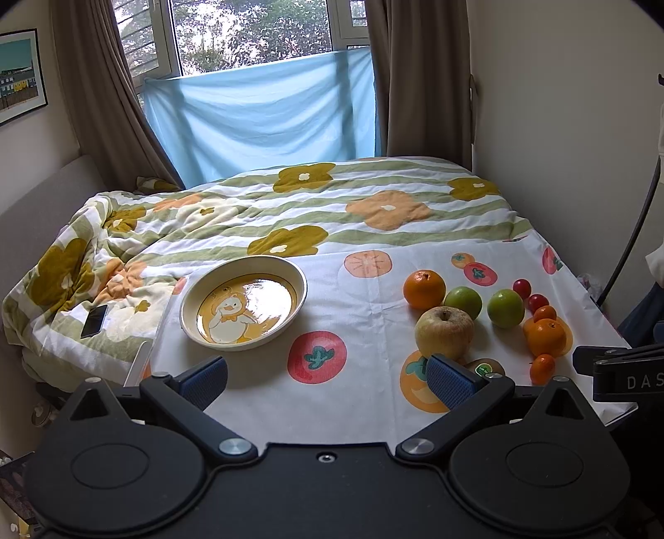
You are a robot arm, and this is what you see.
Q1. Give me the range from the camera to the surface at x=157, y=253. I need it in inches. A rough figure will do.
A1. approximately 39 inches

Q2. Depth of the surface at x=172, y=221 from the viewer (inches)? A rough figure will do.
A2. approximately 44 inches

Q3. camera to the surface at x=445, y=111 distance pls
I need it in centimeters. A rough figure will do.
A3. approximately 133 centimeters

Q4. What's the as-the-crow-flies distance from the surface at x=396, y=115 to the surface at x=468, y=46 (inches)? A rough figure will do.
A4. approximately 22 inches

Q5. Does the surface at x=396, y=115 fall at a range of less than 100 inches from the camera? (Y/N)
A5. Y

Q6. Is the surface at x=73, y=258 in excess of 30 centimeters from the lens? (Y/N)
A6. Y

